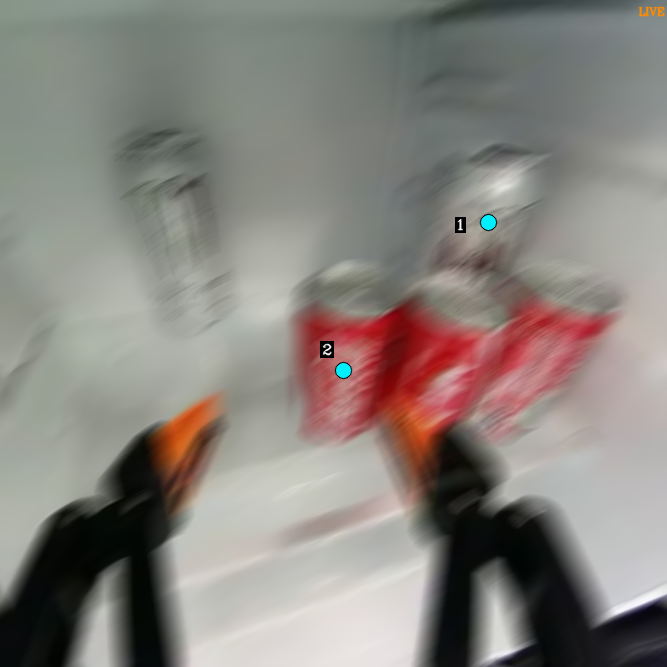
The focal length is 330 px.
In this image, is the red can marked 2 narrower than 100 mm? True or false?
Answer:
true
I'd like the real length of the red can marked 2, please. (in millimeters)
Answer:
111 mm
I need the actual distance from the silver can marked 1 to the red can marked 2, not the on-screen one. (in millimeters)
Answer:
125 mm
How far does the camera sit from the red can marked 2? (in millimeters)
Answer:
185 mm
